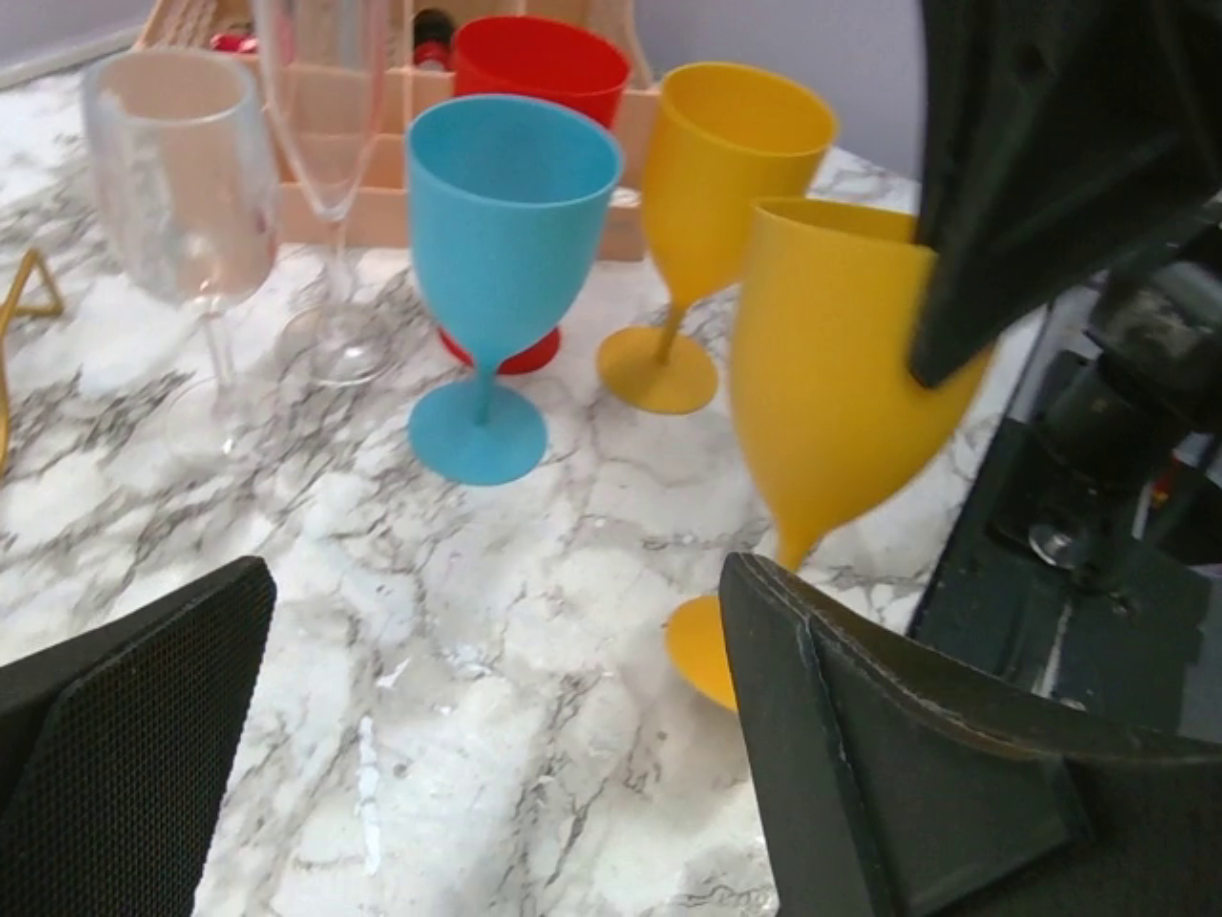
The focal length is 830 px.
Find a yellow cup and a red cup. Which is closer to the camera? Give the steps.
Yellow cup: at (844, 428), depth ≈ 24.4 cm
Red cup: at (524, 56), depth ≈ 40.7 cm
Depths: 24.4 < 40.7
Closer: yellow cup
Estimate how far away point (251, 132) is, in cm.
30.0
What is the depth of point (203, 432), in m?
0.421
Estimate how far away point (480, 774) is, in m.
0.330
